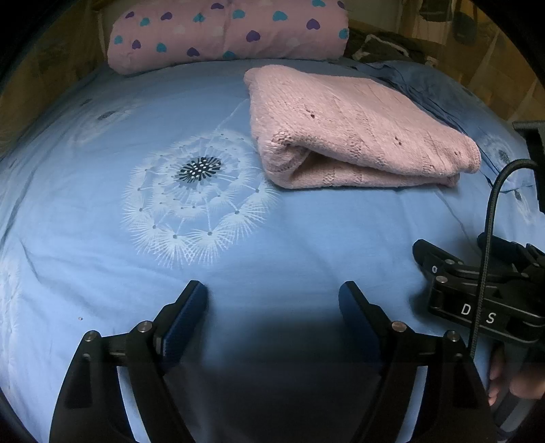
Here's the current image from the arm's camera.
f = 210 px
**Camera-to-spot at column 290, row 385 range?
1: 79mm
2: 118mm**
1

**Could you check which is nearer to the camera, the spot at column 354, row 165 or the spot at column 155, row 222?
1: the spot at column 155, row 222
2: the spot at column 354, row 165**
1

**So how far away from us is the spot at column 287, row 125 in this picture?
1: 122mm
2: 56mm**
1

**Check whether the spot at column 401, row 83 lies at a greater depth than the spot at column 355, row 259.
1: No
2: Yes**
2

**Tell me how far into the scene the spot at column 107, row 326 sits, measured from the camera.
1: 80mm
2: 35mm
3: 53mm
4: 23mm**
1

**how far is the spot at column 155, row 222 from the spot at column 107, row 326 in real life
1: 34mm
2: 76mm
3: 51mm**
2

